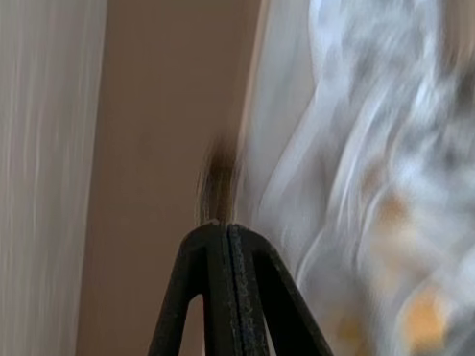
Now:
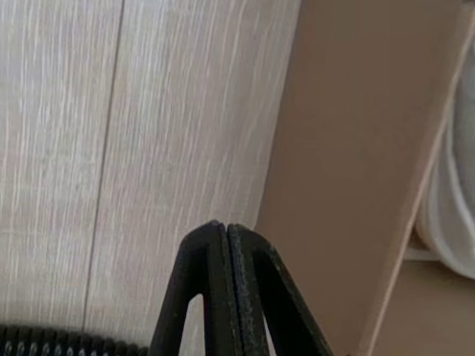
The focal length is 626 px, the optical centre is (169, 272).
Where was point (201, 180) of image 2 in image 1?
[22, 296]
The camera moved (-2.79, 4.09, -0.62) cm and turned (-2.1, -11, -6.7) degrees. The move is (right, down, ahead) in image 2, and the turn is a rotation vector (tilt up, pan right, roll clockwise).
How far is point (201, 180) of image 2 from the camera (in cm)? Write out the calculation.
Match in image 1: (22, 296)
Lens distortion: small
Corrected for the turn = (22, 296) rotated by (2.1, 11, 6.7) degrees = (144, 263)
Shift in y = 263 − 180 = 83 px
Pixels from centre = 263 − 272 = -9 px
Depth = (focal length × move down − pixels from centre × move ahead) / shift = (626 × 4.09 − (-9) × (-0.62)) / 83 = (2560.34 − 5.58) / 83 = 2554.76 / 83 = 30.8 cm
